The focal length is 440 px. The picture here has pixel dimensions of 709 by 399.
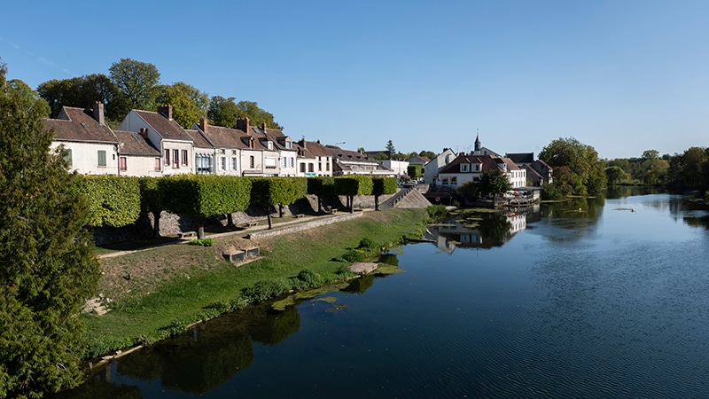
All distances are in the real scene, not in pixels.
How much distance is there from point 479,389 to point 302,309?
11866 millimetres

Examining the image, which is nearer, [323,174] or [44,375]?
[44,375]

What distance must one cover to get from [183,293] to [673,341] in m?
25.6

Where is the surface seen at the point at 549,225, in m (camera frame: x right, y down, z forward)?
(26.60, 3.56, 60.16)

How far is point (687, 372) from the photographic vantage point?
18000 mm

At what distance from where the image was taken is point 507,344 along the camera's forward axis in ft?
68.0

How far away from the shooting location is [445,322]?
23.5m

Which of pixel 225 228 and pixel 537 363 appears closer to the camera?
pixel 537 363

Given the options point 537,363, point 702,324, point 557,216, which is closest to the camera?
point 537,363

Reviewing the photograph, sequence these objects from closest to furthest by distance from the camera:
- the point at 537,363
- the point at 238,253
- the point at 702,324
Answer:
the point at 537,363 → the point at 702,324 → the point at 238,253

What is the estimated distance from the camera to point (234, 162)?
56969 millimetres

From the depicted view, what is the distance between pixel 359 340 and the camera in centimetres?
2125

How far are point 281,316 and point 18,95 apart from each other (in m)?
15.7

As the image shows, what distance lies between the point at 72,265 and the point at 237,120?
160ft

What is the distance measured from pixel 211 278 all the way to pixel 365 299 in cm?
1000

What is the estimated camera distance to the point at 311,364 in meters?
18.9

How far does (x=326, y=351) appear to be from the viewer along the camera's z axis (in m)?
20.2

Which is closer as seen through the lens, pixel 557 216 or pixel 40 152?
pixel 40 152

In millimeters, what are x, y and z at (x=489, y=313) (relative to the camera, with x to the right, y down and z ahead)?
(7592, 6397, 24828)

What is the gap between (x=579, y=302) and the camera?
1047 inches

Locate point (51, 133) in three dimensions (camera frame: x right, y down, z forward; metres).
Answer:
(-11.28, -2.46, 16.47)

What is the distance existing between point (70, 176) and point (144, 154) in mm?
29143

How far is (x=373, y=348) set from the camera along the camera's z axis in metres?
20.5
